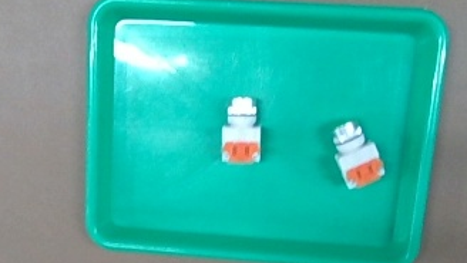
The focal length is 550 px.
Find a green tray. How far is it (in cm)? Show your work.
Position in the image: (321, 67)
Opposite edges: (88, 124), (434, 141)
Apparent size = sqrt((434 - 88)^2 + (141 - 124)^2) = 346 px
Real size ≈ 33.5 cm
Depth = focal length * real size / apparent size = 550 * 33.5 / 346 = 53.3 cm
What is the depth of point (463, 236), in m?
0.564
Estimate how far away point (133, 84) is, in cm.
55.8
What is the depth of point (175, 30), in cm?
54.3
